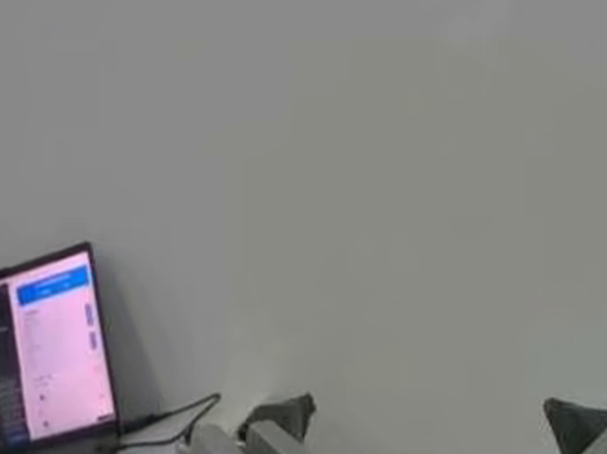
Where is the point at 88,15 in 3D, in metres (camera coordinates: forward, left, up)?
(0.826, 0.262, 0.263)

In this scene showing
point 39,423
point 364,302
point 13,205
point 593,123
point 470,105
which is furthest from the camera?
point 13,205

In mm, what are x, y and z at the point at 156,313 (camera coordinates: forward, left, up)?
(826, 186, -115)

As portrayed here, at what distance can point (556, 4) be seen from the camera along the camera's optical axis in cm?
62.5

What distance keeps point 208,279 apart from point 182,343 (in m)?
0.09

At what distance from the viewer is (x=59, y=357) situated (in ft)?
2.69

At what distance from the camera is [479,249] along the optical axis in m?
0.67

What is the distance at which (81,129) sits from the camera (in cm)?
84.2

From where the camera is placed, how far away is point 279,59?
2.433 ft

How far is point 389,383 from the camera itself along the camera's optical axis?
72.0 cm

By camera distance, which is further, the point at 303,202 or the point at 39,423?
the point at 39,423

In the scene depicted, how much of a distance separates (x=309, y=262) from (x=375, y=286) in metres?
0.09

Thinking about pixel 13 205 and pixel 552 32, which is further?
pixel 13 205

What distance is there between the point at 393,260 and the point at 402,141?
13.9 centimetres

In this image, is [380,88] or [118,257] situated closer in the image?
[380,88]

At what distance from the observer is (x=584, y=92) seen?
620mm

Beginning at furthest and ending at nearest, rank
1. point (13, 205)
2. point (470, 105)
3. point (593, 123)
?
1. point (13, 205)
2. point (470, 105)
3. point (593, 123)

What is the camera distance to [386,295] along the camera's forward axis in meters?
0.71

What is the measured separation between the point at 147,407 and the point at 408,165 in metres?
0.48

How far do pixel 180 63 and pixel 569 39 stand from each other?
46.2 cm

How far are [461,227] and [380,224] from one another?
9.6 centimetres

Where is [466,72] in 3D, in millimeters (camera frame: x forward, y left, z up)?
(665, -183, 174)

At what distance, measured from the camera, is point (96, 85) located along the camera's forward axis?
830 millimetres
